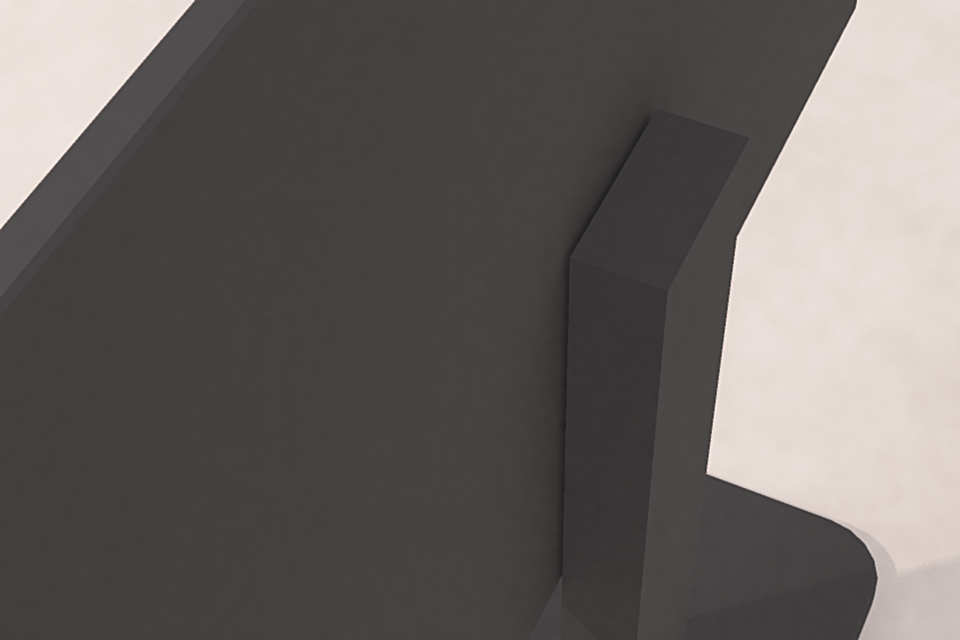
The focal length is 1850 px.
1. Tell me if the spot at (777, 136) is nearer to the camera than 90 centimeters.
yes
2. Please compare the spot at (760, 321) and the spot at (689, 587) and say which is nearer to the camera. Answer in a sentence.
The spot at (689, 587) is the nearer one.
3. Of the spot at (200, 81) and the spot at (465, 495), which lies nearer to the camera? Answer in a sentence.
I'd say the spot at (200, 81).
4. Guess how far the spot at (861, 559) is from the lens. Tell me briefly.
69.8 centimeters, roughly.
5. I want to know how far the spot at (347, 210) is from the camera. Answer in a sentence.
The spot at (347, 210) sits about 30.5 centimeters away.
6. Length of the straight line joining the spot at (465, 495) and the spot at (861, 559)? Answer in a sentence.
That's roughly 31.1 centimeters.
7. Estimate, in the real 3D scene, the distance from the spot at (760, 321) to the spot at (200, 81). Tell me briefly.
Around 56.4 centimeters, point to point.
